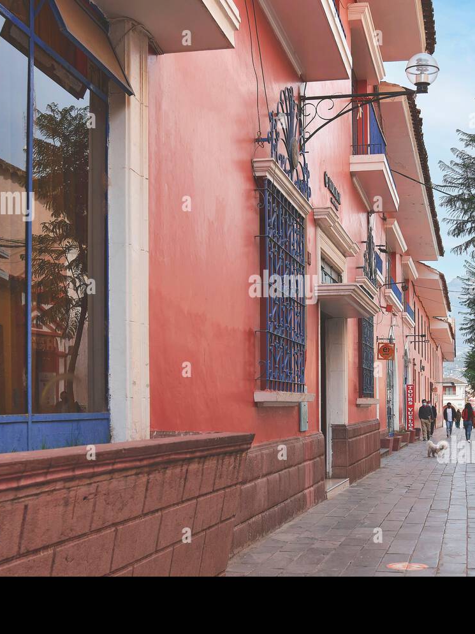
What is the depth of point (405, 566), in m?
6.914
